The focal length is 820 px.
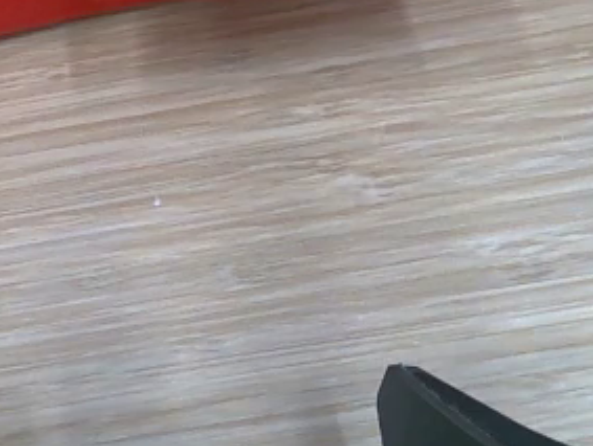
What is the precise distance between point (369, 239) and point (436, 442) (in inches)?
3.93

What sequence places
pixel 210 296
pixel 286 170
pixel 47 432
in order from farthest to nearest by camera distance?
pixel 286 170 → pixel 210 296 → pixel 47 432

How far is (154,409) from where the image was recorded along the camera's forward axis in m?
0.192

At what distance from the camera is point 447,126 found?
239 millimetres

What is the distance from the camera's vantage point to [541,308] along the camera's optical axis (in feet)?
0.696

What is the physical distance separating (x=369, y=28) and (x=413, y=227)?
0.224 feet

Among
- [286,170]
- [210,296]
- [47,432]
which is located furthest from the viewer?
[286,170]

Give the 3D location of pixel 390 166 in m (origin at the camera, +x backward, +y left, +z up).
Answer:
(-0.231, -0.024, 0.015)

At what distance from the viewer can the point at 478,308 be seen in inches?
8.32

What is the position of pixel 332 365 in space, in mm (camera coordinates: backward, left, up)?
(-201, -8, -35)

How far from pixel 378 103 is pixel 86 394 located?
11.5 cm

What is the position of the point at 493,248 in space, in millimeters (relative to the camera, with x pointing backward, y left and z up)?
(-220, -49, -7)

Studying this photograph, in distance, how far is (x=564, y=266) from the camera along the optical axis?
0.219 metres

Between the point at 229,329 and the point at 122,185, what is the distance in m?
0.052

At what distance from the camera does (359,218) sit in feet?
0.729

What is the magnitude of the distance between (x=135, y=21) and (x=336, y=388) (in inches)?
5.09

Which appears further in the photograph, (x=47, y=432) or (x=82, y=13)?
(x=82, y=13)

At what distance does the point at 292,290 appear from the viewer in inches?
8.29

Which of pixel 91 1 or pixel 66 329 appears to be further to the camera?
pixel 91 1

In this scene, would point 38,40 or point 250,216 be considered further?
point 38,40

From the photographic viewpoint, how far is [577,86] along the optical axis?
0.248 meters

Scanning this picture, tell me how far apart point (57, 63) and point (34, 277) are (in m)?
0.072

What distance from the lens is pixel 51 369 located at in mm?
195
